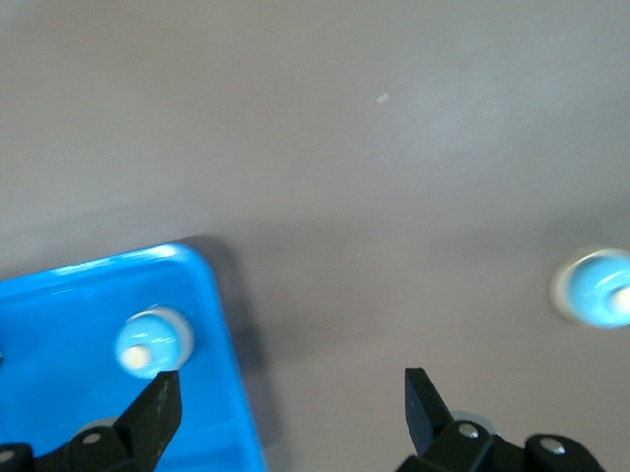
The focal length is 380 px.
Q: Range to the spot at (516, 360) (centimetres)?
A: ~33.8 cm
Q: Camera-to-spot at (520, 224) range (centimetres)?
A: ~32.1 cm
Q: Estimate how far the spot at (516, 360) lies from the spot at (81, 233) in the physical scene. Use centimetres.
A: ~42.0 cm
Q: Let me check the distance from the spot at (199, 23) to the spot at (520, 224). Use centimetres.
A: ~32.4 cm
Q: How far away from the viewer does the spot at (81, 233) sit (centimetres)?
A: ~36.1 cm
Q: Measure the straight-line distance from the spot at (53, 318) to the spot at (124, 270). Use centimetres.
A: ~9.4 cm
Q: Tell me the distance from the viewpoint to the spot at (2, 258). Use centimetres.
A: ~37.3 cm
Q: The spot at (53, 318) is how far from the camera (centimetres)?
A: ~37.2 cm
